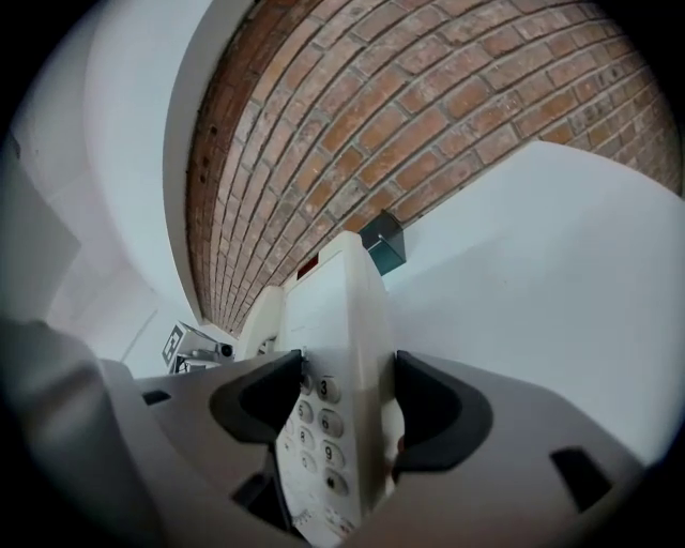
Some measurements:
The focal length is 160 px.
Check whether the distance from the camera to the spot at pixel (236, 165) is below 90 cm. Yes.
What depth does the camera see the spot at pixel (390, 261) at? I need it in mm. The camera is 314 mm from the spot at pixel (390, 261).
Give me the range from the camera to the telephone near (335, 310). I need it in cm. Depth: 8.8 cm.
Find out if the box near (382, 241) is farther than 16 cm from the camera Yes.
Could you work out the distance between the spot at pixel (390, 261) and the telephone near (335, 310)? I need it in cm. About 25.0 cm, straight-line.
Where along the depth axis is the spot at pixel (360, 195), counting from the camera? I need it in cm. The spot at pixel (360, 195) sits about 37.7 cm away.
